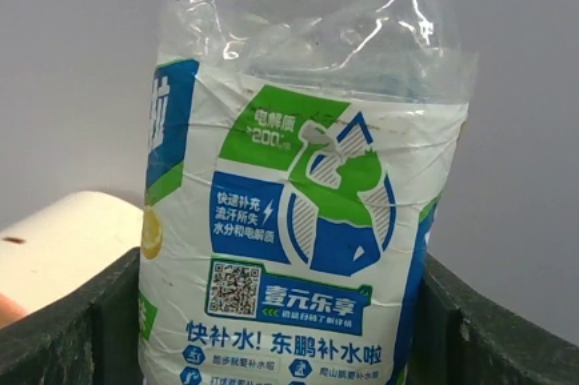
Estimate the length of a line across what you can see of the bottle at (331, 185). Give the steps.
Physical size: about 5.7 cm
Edge pixels: (146, 173), (439, 193)
Apparent size = sqrt((439 - 146)^2 + (193 - 173)^2) = 294 px
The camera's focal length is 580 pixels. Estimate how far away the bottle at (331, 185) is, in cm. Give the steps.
Distance from the camera = focal length * physical size / apparent size = 580 * 5.7 / 294 = 11.2 cm
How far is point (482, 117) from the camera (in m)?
0.445
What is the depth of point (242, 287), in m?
0.108
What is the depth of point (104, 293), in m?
0.109
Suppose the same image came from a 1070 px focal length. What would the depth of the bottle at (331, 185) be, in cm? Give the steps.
Distance from the camera = focal length * physical size / apparent size = 1070 * 5.7 / 294 = 20.7 cm
